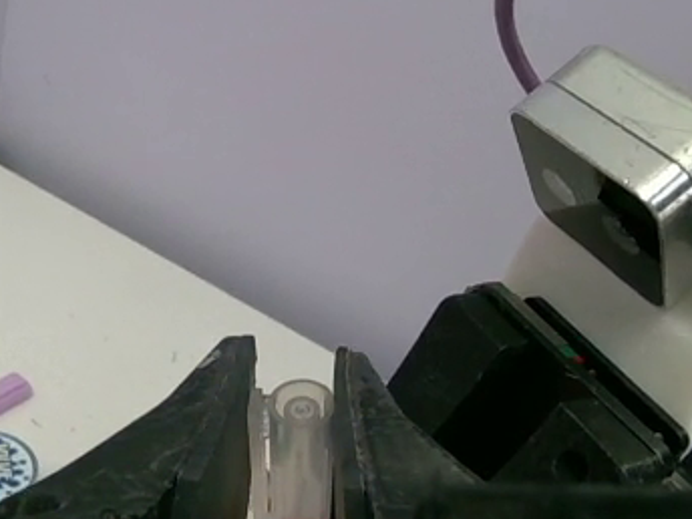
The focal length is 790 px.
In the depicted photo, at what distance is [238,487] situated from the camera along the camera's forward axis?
10.7 centimetres

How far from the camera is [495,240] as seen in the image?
0.74m

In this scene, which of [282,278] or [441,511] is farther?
[282,278]

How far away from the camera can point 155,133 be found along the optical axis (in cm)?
83.0

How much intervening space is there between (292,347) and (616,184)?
660 mm

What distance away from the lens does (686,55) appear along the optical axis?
62.7cm

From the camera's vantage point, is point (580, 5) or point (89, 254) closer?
point (580, 5)

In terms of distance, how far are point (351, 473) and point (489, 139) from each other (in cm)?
64.7

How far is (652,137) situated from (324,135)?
633mm

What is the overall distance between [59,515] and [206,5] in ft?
2.43

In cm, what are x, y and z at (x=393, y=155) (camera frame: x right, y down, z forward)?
(4.4, -9.7, 74.7)

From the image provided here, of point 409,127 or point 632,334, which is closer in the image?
point 632,334

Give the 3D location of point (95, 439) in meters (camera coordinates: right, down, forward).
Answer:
(-0.196, 0.141, 0.607)

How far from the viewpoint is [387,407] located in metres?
0.11

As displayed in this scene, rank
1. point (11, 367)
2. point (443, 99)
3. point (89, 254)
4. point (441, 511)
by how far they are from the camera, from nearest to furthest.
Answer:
point (441, 511) → point (11, 367) → point (443, 99) → point (89, 254)

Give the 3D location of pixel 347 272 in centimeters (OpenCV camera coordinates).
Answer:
(0.0, 1.4, 81.3)

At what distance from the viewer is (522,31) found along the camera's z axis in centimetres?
66.3

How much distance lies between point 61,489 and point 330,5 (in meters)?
0.68

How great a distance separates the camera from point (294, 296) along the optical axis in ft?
2.78

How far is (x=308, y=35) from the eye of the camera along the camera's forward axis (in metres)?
0.73

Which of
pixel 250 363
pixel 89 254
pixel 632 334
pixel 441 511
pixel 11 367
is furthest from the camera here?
pixel 89 254

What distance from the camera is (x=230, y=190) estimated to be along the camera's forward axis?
824 mm

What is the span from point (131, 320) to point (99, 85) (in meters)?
0.27
